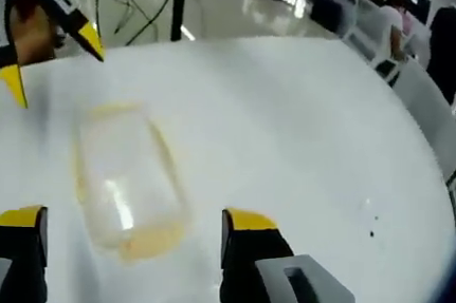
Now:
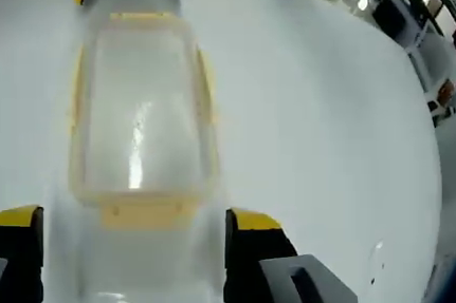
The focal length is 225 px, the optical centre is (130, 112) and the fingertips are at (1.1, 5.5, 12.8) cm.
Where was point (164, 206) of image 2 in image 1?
[163, 229]
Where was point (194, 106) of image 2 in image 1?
[162, 163]
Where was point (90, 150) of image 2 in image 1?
[98, 210]
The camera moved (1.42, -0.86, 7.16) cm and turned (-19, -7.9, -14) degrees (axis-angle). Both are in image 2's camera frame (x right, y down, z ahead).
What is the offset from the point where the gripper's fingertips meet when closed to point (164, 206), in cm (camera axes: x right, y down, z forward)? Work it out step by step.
In image 1: (163, 229)
Lens distortion: too large to triangulate
Depth ≈ 14.8 cm
Right of the camera ≈ 2.5 cm
Down from the camera ≈ 6.7 cm
From the fingertips = (right, down, depth) - fingertips = (2.5, 6.7, 14.8) - (1.1, 5.5, 12.8) = (1.4, 1.2, 2.0) cm
Is that point where the fingertips would close? no
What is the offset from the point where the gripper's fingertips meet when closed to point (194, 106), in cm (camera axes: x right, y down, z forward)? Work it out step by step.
In image 1: (162, 163)
Lens distortion: small
With the camera's turn undone = (162, 163) rotated by (19, 7.9, 14) degrees = (189, 98)
Parallax in y = 98 - 106 = -8 px, too small to triangulate
Depth ≈ 18.2 cm
Right of the camera = (x - centre x) * depth / focal length = (194 - 130) * 18.2 / 225 = 5.2 cm
Down from the camera = (y - centre y) * depth / focal length = (106 - 112) * 18.2 / 225 = -0.5 cm
From the fingertips = (right, down, depth) - fingertips = (5.2, -0.5, 18.2) - (1.1, 5.5, 12.8) = (4.1, -6.0, 5.4) cm
Is that point where the fingertips would close? no
